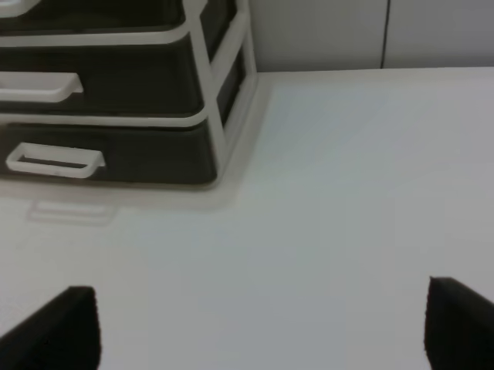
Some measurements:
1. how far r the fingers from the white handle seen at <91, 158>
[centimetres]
approx. 43.4 cm
